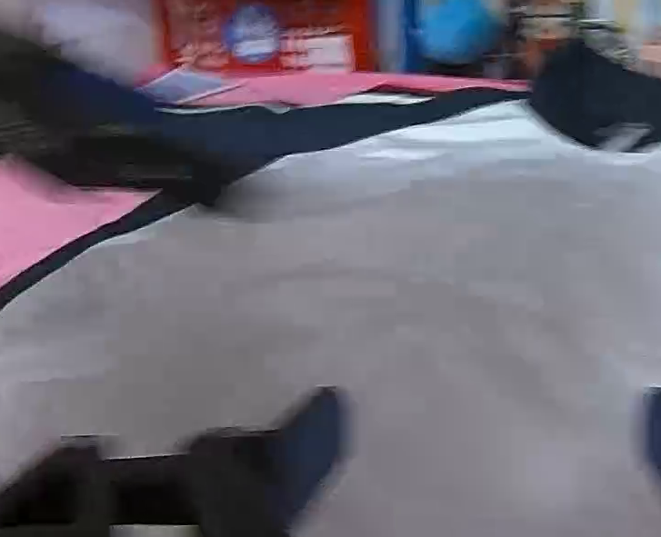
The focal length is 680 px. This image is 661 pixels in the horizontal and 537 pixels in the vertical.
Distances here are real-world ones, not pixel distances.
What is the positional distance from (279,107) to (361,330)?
424mm

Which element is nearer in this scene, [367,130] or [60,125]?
[60,125]

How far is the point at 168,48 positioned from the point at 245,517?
95.0cm

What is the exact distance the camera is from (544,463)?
0.610 ft

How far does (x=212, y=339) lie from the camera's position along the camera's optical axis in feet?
0.886

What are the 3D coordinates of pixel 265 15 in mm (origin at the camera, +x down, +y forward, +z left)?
(-305, 801, 89)

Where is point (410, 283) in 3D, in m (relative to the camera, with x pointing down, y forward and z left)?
(0.006, 0.294, -0.034)

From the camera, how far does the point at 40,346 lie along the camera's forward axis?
28.7 cm

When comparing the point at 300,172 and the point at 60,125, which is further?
the point at 300,172

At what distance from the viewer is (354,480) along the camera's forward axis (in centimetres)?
19.3

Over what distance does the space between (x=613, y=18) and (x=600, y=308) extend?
1.595ft

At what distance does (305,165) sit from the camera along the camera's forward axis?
0.460 metres

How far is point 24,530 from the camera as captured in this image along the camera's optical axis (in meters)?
0.070

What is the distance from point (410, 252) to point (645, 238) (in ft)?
0.373

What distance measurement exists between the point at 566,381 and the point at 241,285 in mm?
150

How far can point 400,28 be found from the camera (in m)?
0.713

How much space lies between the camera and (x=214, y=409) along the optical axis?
0.757ft

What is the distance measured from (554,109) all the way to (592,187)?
0.506 ft

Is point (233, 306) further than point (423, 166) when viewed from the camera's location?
No

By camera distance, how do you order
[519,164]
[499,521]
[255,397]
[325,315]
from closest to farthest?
1. [499,521]
2. [255,397]
3. [325,315]
4. [519,164]

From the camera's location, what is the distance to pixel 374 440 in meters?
0.207

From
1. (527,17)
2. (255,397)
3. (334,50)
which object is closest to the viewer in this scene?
(255,397)

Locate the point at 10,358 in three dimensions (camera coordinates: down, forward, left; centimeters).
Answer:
(4.1, 28.6, 14.8)
